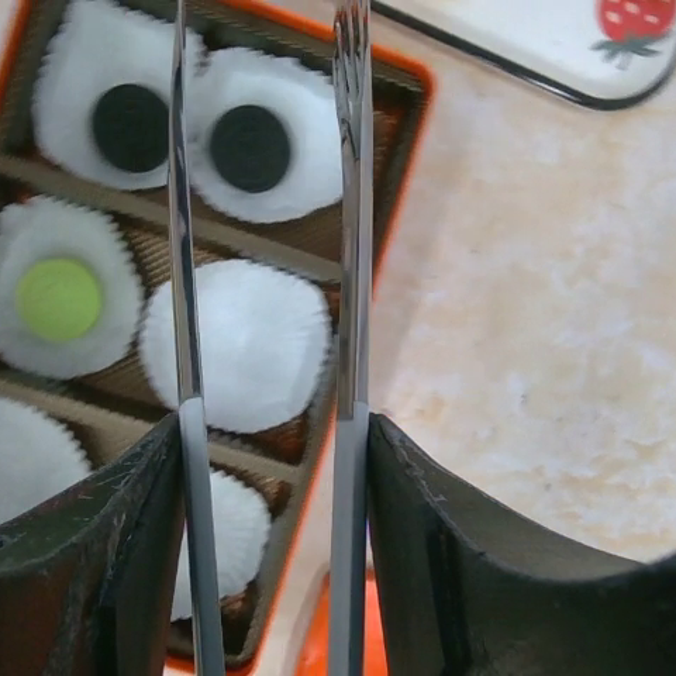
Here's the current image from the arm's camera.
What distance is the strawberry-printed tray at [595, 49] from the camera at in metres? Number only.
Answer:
0.354
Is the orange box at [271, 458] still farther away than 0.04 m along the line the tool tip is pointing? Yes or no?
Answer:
Yes.
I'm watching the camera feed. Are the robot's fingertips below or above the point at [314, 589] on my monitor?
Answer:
Above.
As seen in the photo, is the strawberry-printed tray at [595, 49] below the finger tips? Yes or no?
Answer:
No.
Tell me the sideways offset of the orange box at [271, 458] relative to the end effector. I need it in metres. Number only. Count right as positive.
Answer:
-0.008
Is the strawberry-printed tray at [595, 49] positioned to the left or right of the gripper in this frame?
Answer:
right
